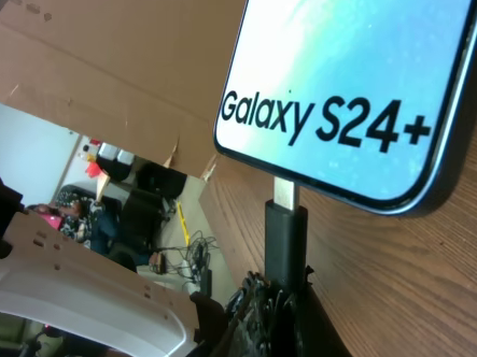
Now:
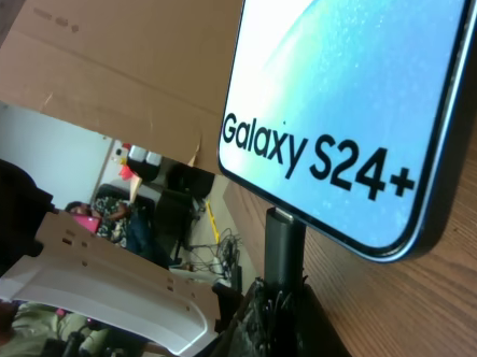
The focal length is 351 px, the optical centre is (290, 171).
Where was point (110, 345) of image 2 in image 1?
[68, 353]
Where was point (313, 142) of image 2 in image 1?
moved
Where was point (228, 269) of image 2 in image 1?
[198, 272]
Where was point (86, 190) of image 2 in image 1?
[48, 189]
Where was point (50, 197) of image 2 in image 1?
[19, 196]
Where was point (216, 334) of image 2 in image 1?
[196, 344]
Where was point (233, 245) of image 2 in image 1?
[203, 248]
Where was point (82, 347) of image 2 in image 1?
[37, 356]
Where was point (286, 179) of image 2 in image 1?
moved
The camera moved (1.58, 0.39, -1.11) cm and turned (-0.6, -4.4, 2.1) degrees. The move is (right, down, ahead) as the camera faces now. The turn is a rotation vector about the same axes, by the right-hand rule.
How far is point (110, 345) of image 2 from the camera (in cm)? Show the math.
In image 1: (68, 353)
Lens distortion: small
With the camera's turn undone = (68, 353) rotated by (0.6, 4.4, -2.1) degrees = (111, 348)
Shift in y = 348 - 345 = 3 px, too small to triangulate
Depth ≈ 152.9 cm
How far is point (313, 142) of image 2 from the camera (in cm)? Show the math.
In image 1: it moved, so can't triangulate
Depth ≈ 7.3 cm
